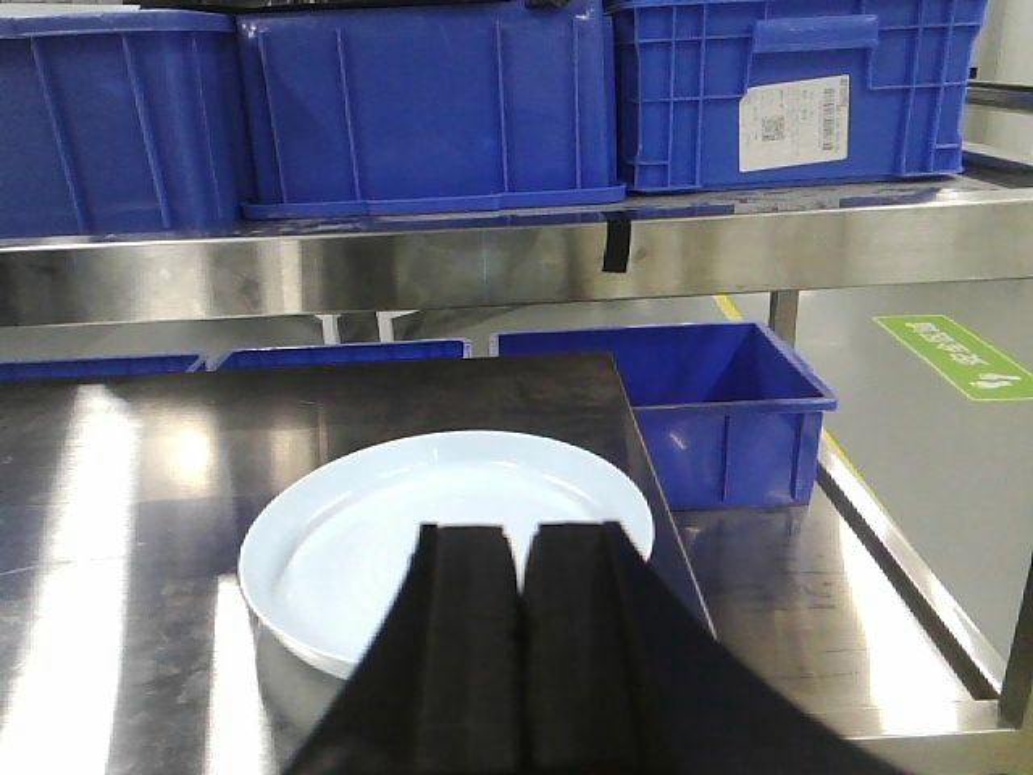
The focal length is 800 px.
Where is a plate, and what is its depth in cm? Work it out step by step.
Location: (328, 549)
Edge pixels: (249, 604), (607, 462)
Size in pixels = √((607 - 249)² + (604 - 462)²) = 385 px
Actual size ≈ 18.5 cm
Distance = focal length × actual size / size in pixels = 800 × 18.5 / 385 = 38.4 cm
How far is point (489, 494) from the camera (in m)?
0.429
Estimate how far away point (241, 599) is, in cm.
36.1
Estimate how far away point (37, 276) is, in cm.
58.7
